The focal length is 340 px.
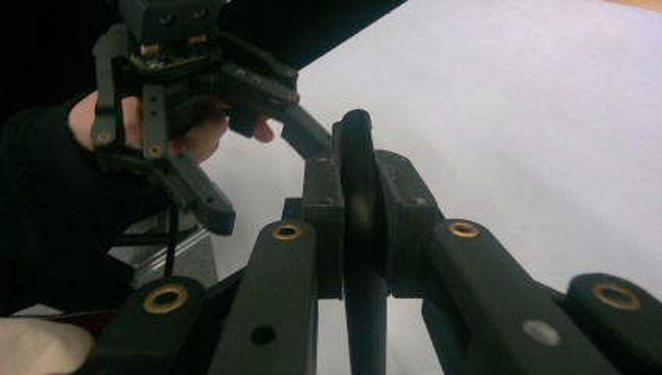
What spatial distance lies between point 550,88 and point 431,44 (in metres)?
0.169

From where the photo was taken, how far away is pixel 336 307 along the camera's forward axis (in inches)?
10.67

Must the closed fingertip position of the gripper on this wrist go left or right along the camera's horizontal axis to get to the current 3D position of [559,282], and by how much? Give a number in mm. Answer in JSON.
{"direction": "right", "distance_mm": 140}

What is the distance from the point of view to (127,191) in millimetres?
263

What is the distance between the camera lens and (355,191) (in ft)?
0.306

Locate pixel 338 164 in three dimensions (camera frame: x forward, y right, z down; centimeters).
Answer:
(10.3, 0.2, -0.7)

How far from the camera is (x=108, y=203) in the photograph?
267 millimetres

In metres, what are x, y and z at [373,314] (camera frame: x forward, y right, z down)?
(0.096, 0.012, 0.036)

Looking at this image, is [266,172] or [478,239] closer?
[478,239]

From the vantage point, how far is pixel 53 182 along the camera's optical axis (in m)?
0.256

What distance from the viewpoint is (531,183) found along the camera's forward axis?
268 mm

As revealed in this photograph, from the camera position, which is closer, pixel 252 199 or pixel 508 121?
pixel 508 121

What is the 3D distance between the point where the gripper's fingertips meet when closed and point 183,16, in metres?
0.152

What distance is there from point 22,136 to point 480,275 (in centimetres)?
32.5

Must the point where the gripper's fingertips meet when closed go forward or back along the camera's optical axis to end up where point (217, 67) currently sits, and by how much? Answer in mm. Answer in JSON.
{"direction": "forward", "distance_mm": 91}

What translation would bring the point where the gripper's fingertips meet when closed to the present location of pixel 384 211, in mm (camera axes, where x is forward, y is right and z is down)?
(-22, 6, 0)

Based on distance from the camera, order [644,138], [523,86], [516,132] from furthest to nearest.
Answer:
[523,86] → [516,132] → [644,138]

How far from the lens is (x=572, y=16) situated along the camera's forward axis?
364 millimetres

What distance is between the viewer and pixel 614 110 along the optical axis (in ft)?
0.910

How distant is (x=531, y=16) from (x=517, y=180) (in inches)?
9.47

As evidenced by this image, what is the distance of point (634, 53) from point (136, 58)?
39.9cm

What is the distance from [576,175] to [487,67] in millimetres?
166

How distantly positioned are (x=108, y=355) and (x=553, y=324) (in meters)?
0.063

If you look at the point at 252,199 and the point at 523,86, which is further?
the point at 252,199

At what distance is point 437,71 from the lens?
39.9 centimetres

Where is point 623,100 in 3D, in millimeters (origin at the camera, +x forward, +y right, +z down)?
(279, 243, -72)

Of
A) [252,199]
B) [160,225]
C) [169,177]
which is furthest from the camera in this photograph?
[160,225]
